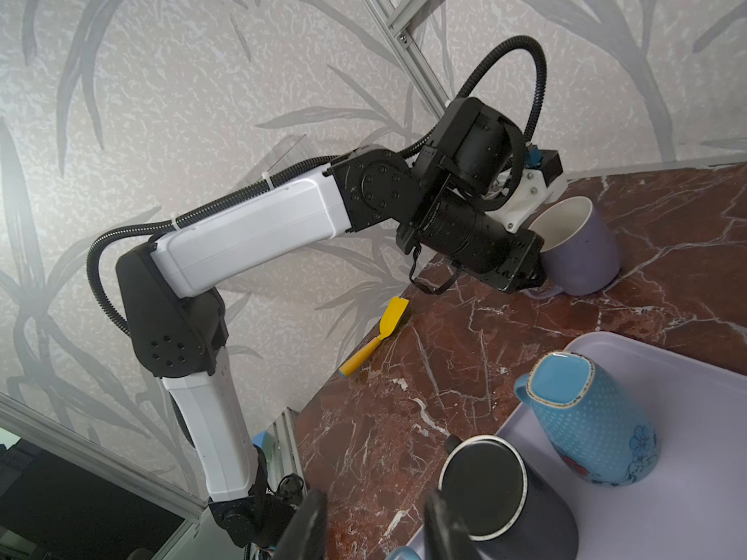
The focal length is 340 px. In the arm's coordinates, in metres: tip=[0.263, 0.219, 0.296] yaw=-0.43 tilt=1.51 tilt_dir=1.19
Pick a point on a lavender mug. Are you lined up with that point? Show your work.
Lavender mug: at (578, 253)
Where the gripper would land if it went straight down: below the picture
Error right in the picture ≈ 0.152 m
Error up in the picture ≈ 0.322 m
Picture right, in the arm's axes = (cos(yaw), sin(yaw)) = (cos(-0.43), sin(-0.43)) = (0.909, -0.417)
Picture up, in the arm's axes = (-sin(yaw), cos(yaw)) = (0.417, 0.909)
Move = error right × picture right + error up × picture up = 0.152 × (0.909, -0.417) + 0.322 × (0.417, 0.909) = (0.272, 0.229) m
Goal = tip + move = (0.263, 0.219) + (0.272, 0.229) = (0.535, 0.448) m
Distance to move = √(0.272² + 0.229²) = 0.356 m
Lined up (within 0.02 m)? 0.356 ≥ 0.02, so no
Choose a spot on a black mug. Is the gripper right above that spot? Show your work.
Black mug: at (517, 516)
Where the gripper would land if it went straight down: below the picture
Error right in the picture ≈ -0.017 m
Error up in the picture ≈ 0.085 m
Picture right, in the arm's axes = (cos(yaw), sin(yaw)) = (cos(-0.43), sin(-0.43)) = (0.909, -0.417)
Picture up, in the arm's axes = (-sin(yaw), cos(yaw)) = (0.417, 0.909)
Move = error right × picture right + error up × picture up = -0.017 × (0.909, -0.417) + 0.085 × (0.417, 0.909) = (0.020, 0.084) m
Goal = tip + move = (0.263, 0.219) + (0.020, 0.084) = (0.283, 0.303) m
Distance to move = √(0.020² + 0.084²) = 0.086 m
Lined up (within 0.02 m)? 0.086 ≥ 0.02, so no
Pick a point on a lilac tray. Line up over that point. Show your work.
Lilac tray: at (744, 524)
Where the gripper would land if it went straight down: below the picture
Error right in the picture ≈ 0.105 m
Error up in the picture ≈ 0.075 m
Picture right, in the arm's axes = (cos(yaw), sin(yaw)) = (cos(-0.43), sin(-0.43)) = (0.909, -0.417)
Picture up, in the arm's axes = (-sin(yaw), cos(yaw)) = (0.417, 0.909)
Move = error right × picture right + error up × picture up = 0.105 × (0.909, -0.417) + 0.075 × (0.417, 0.909) = (0.127, 0.024) m
Goal = tip + move = (0.263, 0.219) + (0.127, 0.024) = (0.390, 0.243) m
Distance to move = √(0.127² + 0.024²) = 0.129 m
Lined up to begin with (within 0.02 m)? 0.129 ≥ 0.02, so no
